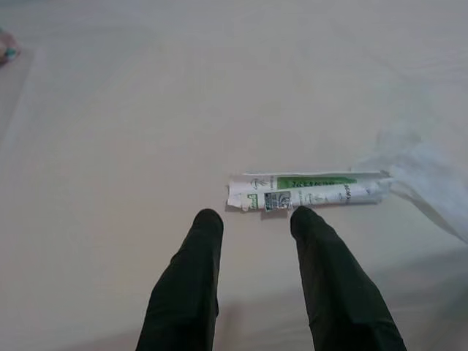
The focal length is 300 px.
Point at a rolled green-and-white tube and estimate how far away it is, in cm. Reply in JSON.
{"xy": [306, 191], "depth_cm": 26.9}
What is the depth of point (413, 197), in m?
0.263
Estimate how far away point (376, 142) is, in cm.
31.2
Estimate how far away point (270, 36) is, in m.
0.511
